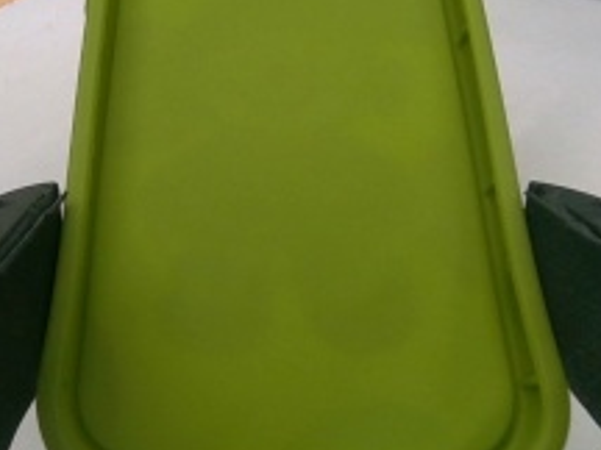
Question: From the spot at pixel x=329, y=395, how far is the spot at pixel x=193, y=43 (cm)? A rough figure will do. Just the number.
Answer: 6

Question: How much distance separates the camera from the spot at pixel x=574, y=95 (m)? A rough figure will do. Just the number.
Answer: 0.24

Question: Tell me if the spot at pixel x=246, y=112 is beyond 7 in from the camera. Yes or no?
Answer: No.

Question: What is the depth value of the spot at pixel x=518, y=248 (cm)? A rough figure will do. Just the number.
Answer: 9

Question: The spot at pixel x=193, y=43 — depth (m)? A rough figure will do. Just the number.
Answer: 0.10

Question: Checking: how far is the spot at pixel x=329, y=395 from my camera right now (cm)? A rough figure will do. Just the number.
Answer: 9

